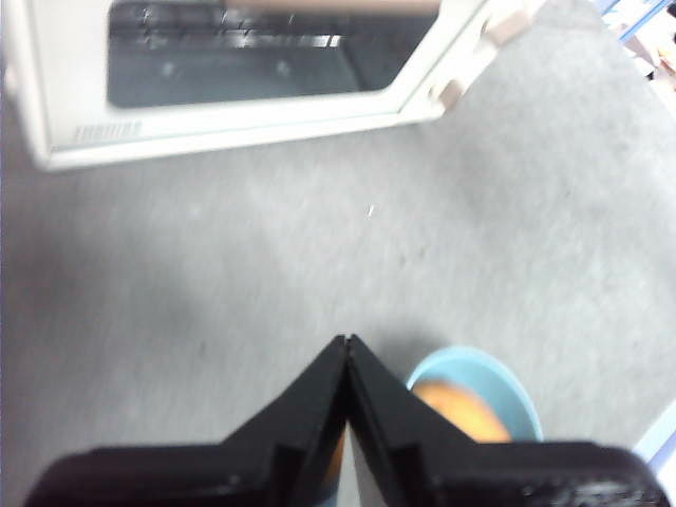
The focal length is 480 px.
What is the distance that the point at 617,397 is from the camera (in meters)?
0.478

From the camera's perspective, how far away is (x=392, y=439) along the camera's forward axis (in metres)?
0.079

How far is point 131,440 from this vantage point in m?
0.294

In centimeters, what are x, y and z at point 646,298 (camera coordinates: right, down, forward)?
(35.1, 5.2, 56.2)

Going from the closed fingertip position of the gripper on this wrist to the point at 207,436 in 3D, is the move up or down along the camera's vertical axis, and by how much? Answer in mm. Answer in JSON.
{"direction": "down", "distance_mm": 89}

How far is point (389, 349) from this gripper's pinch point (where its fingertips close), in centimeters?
27.8

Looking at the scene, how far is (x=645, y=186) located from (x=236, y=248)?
58.0 cm

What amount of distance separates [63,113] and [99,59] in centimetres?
4.7

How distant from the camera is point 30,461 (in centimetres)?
27.0

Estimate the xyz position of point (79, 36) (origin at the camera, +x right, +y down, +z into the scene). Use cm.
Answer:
(-13.1, -10.7, 23.7)

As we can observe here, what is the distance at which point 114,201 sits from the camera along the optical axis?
34.9 cm

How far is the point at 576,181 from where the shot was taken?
599mm

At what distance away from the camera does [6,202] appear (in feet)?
1.048

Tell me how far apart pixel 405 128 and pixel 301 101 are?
16.4cm

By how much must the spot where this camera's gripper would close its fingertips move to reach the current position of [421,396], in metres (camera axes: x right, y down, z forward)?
(0.053, 0.071, 0.216)

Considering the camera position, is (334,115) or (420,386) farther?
(334,115)

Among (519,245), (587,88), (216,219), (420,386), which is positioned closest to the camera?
(420,386)

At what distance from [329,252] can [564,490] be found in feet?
1.177

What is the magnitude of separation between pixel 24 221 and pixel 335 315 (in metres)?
0.227

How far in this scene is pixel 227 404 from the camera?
0.326 metres

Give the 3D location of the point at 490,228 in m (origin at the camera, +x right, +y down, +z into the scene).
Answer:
(0.151, -0.027, 0.501)

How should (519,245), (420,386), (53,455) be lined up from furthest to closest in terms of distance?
(519,245), (420,386), (53,455)

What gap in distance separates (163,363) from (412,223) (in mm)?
254

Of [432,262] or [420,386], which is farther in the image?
[432,262]

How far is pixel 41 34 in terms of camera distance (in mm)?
227

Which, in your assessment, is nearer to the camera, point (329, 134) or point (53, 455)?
point (53, 455)

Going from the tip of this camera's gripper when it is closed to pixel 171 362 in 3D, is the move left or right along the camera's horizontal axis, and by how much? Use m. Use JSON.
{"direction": "left", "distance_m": 0.117}
